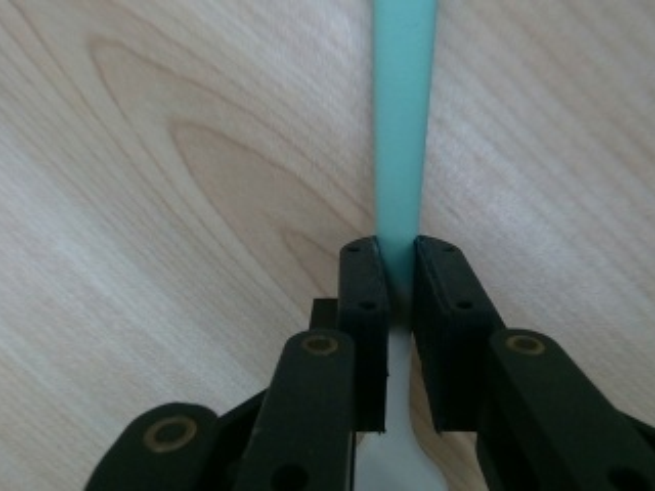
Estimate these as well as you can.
Q1. does the camera sit more than 0.33 meters from the spot at (113, 383)
Answer yes or no.
A1. No

Q2. Need the closer of the spot at (369, 211) and the teal strip located at (402, 123) to the camera.
A2. Closer: the teal strip located at (402, 123)

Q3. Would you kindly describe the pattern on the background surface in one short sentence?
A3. It has a light brown wood grain pattern with curved, pointed lines.

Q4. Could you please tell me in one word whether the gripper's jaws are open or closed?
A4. Closed

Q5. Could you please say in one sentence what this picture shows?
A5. A black gripper is holding a long, slim teal and white object that looks like a spoon above a light wood-grain surface.

